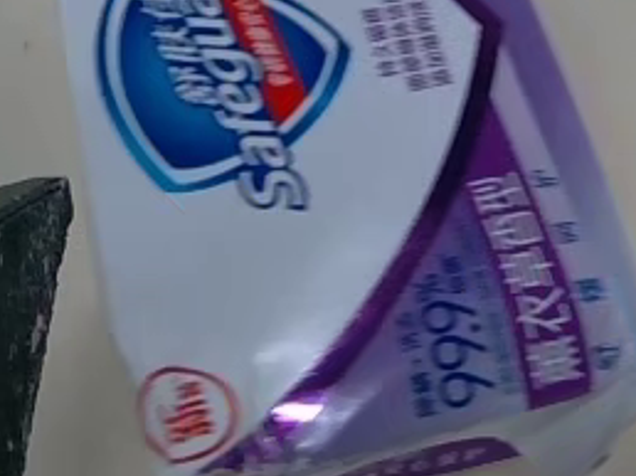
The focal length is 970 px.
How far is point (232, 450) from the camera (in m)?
0.089
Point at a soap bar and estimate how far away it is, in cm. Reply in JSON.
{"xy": [371, 272], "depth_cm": 9.9}
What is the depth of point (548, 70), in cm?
11.7
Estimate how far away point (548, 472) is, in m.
0.111
